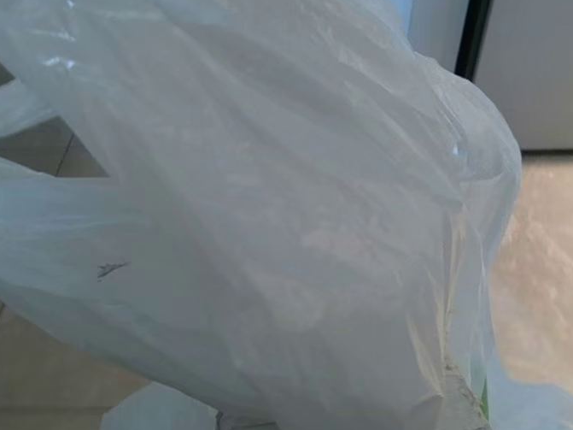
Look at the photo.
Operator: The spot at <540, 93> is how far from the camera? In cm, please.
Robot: Roughly 102.3 cm from the viewpoint.
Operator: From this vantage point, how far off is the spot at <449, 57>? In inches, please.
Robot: It's roughly 40.3 in from the lens.
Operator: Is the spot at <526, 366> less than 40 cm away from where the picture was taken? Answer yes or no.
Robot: No
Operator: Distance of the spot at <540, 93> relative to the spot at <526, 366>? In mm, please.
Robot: I'd say 511 mm.
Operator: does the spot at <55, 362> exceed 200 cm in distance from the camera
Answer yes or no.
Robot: No
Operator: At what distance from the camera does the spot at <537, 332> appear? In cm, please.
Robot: Its depth is about 83.6 cm.
